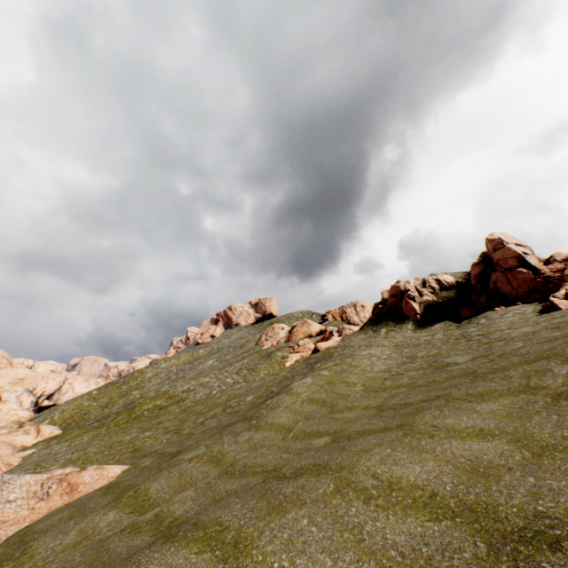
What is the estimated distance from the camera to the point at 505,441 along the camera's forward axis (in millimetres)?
6836

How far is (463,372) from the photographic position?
13859mm

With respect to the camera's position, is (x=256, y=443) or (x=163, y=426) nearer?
(x=256, y=443)

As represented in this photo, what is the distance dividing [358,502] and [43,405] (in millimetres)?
91071

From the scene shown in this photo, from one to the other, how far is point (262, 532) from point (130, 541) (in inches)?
174

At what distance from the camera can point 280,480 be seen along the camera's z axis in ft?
25.4

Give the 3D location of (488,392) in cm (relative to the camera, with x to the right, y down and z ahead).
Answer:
(725, 386, 1007)

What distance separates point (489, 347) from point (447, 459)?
43.3 ft

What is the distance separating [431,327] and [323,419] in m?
20.2

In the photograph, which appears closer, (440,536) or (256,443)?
(440,536)

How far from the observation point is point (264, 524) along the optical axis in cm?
572

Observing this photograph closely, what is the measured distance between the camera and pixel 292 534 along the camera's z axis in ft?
17.3

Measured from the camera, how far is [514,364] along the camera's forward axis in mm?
12016

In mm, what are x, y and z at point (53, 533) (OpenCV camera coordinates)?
(-7596, 8240, 9367)

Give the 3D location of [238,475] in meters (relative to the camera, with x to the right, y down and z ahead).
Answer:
(-1.60, 6.69, 9.94)

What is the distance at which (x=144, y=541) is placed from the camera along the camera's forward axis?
7043mm

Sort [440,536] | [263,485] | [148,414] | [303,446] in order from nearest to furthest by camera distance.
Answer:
[440,536] → [263,485] → [303,446] → [148,414]

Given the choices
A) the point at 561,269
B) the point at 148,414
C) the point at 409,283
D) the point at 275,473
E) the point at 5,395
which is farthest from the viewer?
the point at 5,395

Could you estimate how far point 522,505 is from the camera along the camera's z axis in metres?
4.68

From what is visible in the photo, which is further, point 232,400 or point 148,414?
point 148,414

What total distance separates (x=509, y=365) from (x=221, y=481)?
12.5 meters

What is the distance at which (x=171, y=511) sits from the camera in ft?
28.1

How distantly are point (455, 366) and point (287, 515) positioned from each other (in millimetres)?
13507
